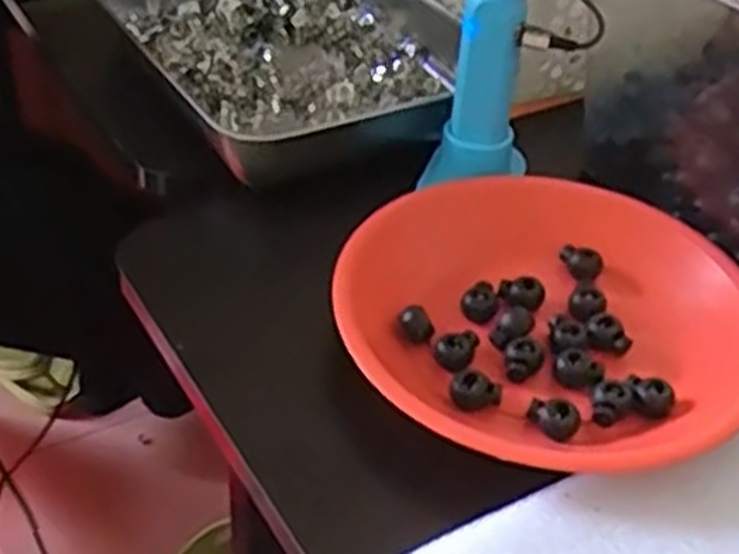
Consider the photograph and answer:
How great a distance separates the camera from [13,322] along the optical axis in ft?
3.359

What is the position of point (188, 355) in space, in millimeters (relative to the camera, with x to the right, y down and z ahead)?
(-106, 46, 575)

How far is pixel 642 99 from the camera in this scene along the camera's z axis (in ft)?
1.802

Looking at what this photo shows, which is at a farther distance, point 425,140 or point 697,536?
point 425,140

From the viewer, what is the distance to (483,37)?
50.8cm

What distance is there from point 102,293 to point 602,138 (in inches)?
27.15

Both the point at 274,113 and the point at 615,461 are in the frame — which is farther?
the point at 274,113

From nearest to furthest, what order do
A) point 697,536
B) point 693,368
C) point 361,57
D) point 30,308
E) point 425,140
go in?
1. point 697,536
2. point 693,368
3. point 425,140
4. point 361,57
5. point 30,308

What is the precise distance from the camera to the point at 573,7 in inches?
23.35

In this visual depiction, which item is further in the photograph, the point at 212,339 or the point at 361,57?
the point at 361,57

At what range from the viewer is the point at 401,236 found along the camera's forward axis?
0.494 metres

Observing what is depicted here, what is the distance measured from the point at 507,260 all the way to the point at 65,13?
41.0 centimetres

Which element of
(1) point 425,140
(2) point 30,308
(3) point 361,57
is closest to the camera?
(1) point 425,140

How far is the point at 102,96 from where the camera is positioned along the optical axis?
2.289 feet

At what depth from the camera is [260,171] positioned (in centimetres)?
54.3

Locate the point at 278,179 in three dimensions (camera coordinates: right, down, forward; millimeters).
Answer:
(-51, -54, 552)

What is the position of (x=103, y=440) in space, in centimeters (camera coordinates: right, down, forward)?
(-35.4, 21.8, 130.4)

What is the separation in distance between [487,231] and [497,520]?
17.8 cm

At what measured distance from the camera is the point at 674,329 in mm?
468

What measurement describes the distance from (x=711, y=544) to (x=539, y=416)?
0.279 feet

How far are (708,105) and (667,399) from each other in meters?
0.188

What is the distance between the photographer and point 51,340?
1.110 metres

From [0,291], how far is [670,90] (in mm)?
680
